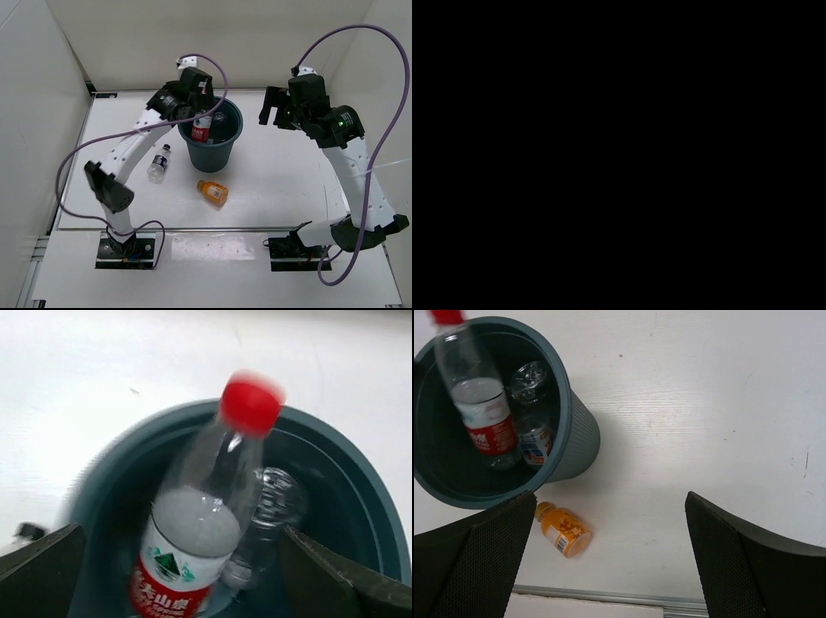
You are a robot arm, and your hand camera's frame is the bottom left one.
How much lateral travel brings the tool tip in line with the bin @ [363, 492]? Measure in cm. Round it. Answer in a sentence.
Seen from the wrist camera, the bin @ [363, 492] is offset from the fingertips by 12 centimetres right.

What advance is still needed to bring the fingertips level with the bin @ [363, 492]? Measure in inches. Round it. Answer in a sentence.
The bin @ [363, 492] lies ahead of the gripper tips, along the gripper axis, by 3 inches.

